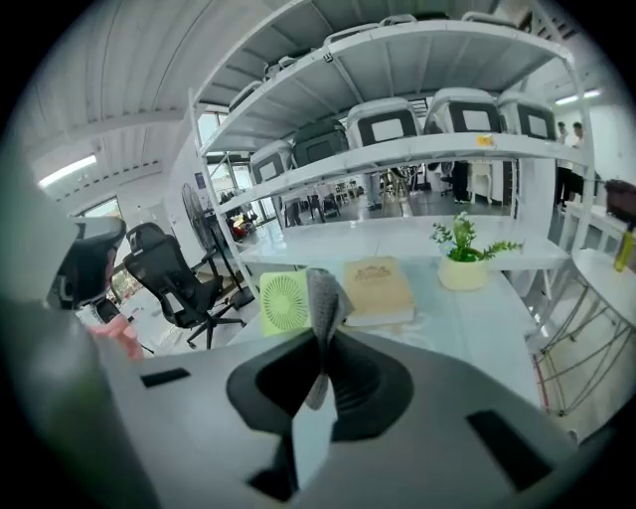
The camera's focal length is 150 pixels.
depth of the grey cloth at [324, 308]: 4 inches.
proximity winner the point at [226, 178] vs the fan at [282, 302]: The fan at [282, 302].
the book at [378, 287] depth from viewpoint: 13 inches.
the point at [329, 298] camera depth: 4 inches.
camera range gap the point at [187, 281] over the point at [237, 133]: 7 inches.
